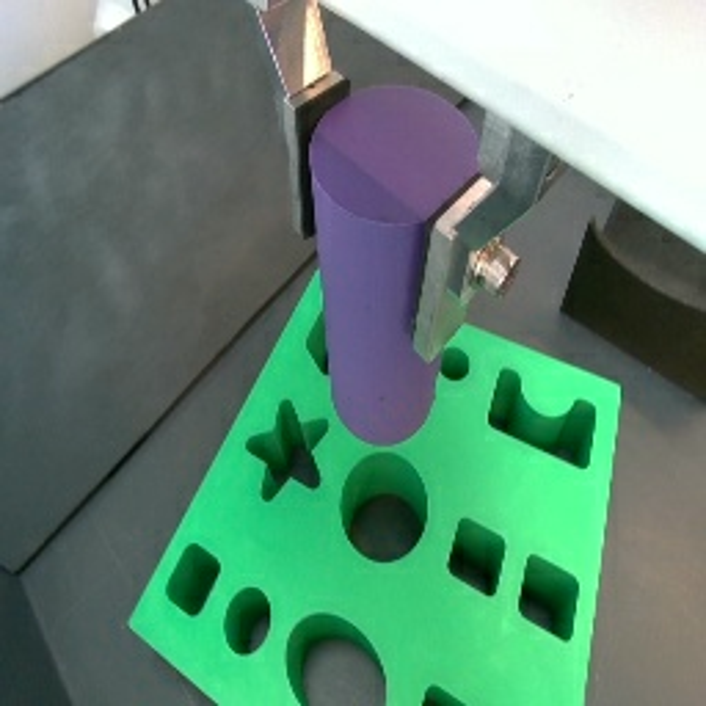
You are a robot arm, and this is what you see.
Estimate the true distance between the point at 696,263 and the point at 690,379. -> 9.0 cm
the depth at the point at 257,511? -> 26.7 cm
In the actual world, the point at 561,619 is how far from the point at 588,597? -> 2.6 cm
Report the depth difference of the point at 696,263 with respect to the point at 464,144. -> 23.0 cm
Determine whether the point at 62,530 is positioned at a distance of less than 60 cm from the camera. Return a boolean. -> True
Which sits in front relative to the camera, the point at 561,619 or the point at 690,379? -> The point at 561,619
Checking: how far is the point at 588,597 from my camera right now? -> 22.6 cm
